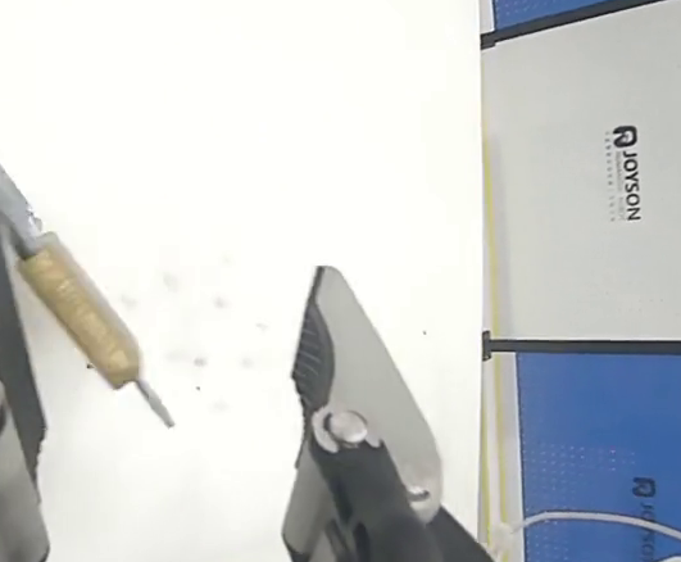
Operator: The brass lock located at [78, 308] and the point at [400, 359]: distance?
Robot: 29 centimeters
Operator: Assess if the point at [48, 334] is at a larger distance from the camera than the point at [554, 86]. Reply YES or NO.
Robot: NO
Operator: how far between the point at [550, 288] and the point at [454, 44]
Robot: Best guess: 260 centimeters.
